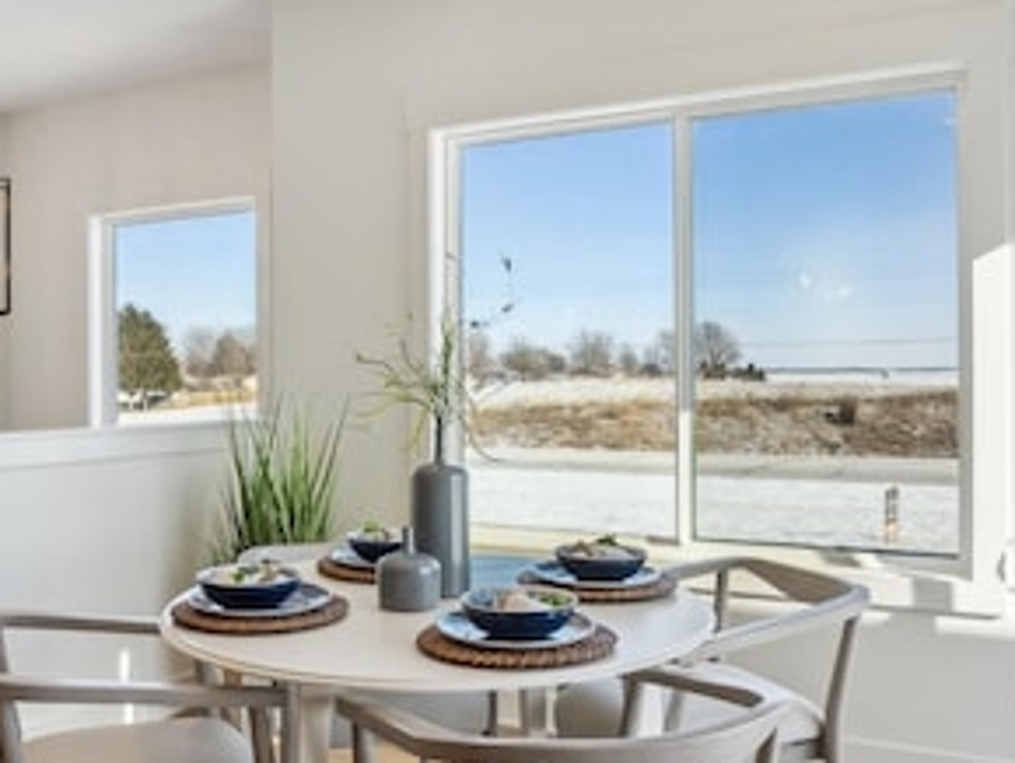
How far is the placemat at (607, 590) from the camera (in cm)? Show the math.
Edge pixels: (517, 584), (677, 588)
True span ≈ 32.9 cm
Apparent span = √((677 − 517)² + (588 − 584)²) = 160 px
Focal length ≈ 1090 px
Depth = focal length × true span ÷ apparent span = 1090 × 32.9 ÷ 160 = 224.1 cm
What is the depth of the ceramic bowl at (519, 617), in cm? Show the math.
Edge pixels: (462, 612), (577, 612)
True span ≈ 19.3 cm
Apparent span = 577 − 462 = 115 px
Depth = focal length × true span ÷ apparent span = 1090 × 19.3 ÷ 115 = 182.9 cm
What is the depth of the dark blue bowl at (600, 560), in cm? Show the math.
Edge pixels: (554, 560), (646, 560)
True span ≈ 19.5 cm
Apparent span = 646 − 554 = 92 px
Depth = focal length × true span ÷ apparent span = 1090 × 19.5 ÷ 92 = 231.0 cm
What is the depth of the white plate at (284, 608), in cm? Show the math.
Edge pixels: (186, 604), (333, 597)
True span ≈ 27.7 cm
Apparent span = √((333 − 186)² + (604 − 597)²) = 147 px
Depth = focal length × true span ÷ apparent span = 1090 × 27.7 ÷ 147 = 205.4 cm
